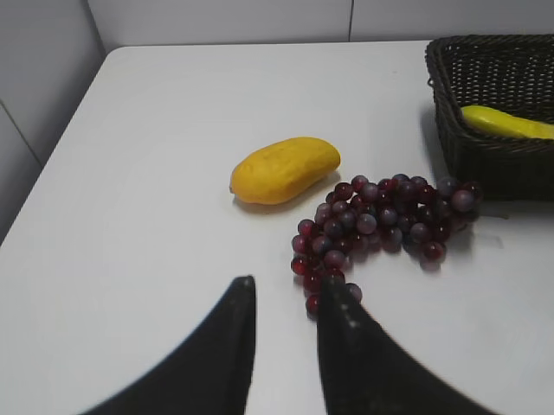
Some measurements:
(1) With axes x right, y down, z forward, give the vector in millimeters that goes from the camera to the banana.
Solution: (247, -75, 463)
